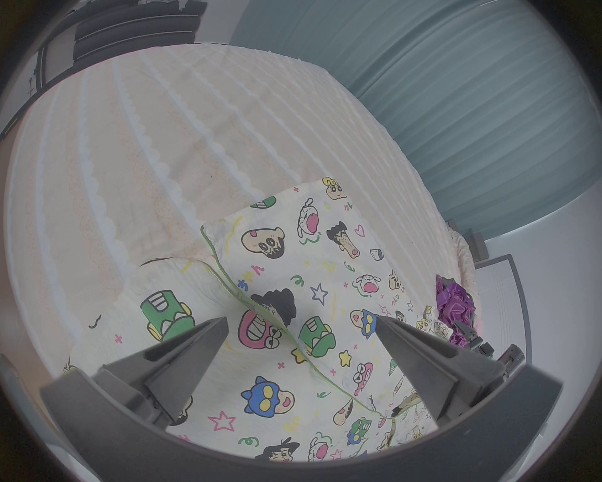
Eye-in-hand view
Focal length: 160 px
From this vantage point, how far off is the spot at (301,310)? 17.6 cm
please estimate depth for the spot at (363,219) 30.6 cm
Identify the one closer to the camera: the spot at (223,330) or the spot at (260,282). the spot at (223,330)
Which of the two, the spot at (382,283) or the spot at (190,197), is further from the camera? the spot at (382,283)
